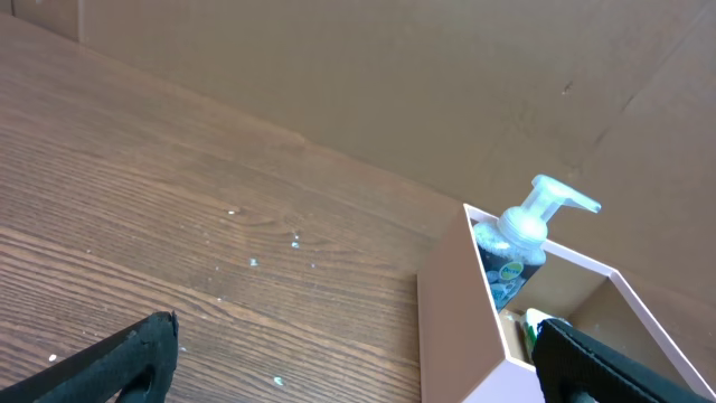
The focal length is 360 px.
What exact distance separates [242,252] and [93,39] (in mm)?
472

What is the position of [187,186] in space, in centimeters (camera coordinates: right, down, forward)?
(-18.1, -1.7, 38.0)

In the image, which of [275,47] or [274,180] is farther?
[275,47]

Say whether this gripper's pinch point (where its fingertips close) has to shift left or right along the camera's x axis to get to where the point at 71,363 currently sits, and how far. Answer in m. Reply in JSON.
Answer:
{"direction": "left", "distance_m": 0.052}

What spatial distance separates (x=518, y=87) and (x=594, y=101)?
0.393 feet

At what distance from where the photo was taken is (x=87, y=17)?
1.748 feet

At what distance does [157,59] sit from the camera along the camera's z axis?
1.828 ft

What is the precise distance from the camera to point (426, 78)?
546 mm

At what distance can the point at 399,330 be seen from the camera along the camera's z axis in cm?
33.1

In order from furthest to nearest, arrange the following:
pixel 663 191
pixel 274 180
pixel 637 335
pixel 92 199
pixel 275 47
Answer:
1. pixel 663 191
2. pixel 275 47
3. pixel 274 180
4. pixel 637 335
5. pixel 92 199

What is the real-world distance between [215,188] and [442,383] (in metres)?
0.29

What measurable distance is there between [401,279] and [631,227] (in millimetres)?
526

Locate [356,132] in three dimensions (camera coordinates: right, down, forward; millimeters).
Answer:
(-6, -115, 597)

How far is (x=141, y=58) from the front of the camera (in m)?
0.56

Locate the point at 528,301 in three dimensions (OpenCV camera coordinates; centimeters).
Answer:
(19.5, 11.5, 41.9)

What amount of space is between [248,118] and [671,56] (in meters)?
0.63

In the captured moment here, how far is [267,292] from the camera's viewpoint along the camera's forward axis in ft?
1.01

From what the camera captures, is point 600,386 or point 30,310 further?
point 30,310

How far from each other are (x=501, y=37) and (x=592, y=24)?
121 mm

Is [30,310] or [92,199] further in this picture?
[92,199]

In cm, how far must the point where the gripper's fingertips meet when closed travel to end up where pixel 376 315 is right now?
25.1

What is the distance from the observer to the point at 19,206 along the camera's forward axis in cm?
28.0

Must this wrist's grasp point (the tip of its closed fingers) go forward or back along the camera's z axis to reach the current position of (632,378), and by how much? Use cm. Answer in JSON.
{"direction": "back", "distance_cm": 3.2}

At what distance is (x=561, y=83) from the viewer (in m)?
0.54

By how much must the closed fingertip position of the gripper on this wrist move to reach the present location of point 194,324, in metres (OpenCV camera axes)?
(-0.117, 0.053, 0.162)

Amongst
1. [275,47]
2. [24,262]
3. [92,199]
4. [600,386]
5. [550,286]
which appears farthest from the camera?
[275,47]

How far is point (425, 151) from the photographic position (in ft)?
1.99
